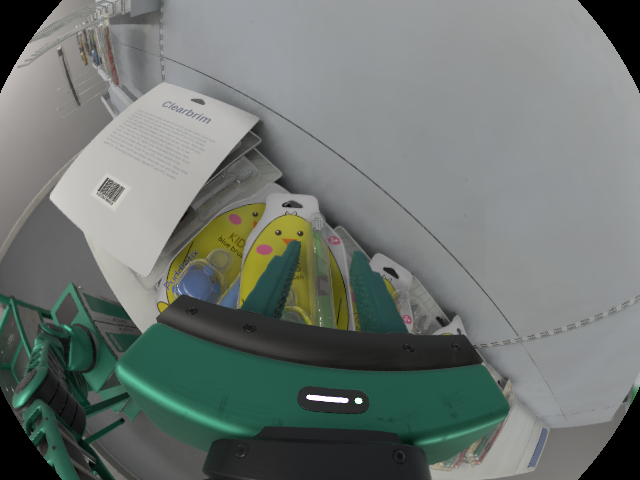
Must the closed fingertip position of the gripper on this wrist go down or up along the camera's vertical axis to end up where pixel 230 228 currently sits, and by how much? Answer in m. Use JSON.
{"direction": "up", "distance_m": 0.030}

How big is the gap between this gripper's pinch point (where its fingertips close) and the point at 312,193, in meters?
0.128

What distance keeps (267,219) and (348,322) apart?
141 mm

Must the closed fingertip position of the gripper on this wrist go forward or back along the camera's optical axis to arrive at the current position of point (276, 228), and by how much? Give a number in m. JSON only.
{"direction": "forward", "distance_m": 0.024}

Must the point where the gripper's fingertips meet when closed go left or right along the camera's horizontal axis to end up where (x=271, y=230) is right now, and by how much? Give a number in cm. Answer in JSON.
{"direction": "left", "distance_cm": 5.9}

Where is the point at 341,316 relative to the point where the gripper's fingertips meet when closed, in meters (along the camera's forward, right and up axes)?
(-0.008, 0.016, -0.059)

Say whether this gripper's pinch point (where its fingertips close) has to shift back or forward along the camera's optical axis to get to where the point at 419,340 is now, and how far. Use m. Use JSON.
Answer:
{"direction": "back", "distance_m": 0.135}

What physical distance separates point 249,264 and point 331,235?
0.097 metres

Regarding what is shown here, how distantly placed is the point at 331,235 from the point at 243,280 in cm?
10.9

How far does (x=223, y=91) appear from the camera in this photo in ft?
0.807

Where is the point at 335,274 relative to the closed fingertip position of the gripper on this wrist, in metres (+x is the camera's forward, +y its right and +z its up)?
(0.013, 0.011, -0.019)

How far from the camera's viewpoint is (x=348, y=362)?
5.9cm

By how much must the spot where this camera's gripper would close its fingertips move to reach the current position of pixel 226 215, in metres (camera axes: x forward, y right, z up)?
(0.027, -0.117, 0.046)

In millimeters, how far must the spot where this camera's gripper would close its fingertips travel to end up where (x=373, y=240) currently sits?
114

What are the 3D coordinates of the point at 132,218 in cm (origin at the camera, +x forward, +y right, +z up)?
(14.3, -17.6, 2.0)

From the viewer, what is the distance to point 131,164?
154 mm

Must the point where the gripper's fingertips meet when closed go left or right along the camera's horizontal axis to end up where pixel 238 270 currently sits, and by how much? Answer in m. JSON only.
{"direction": "left", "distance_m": 0.094}

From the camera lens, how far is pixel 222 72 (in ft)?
0.717

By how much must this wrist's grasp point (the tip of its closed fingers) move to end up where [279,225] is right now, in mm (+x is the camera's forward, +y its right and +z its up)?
(27, -51, 33)

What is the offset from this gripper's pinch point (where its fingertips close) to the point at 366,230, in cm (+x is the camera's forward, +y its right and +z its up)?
(8.2, 5.9, 3.0)
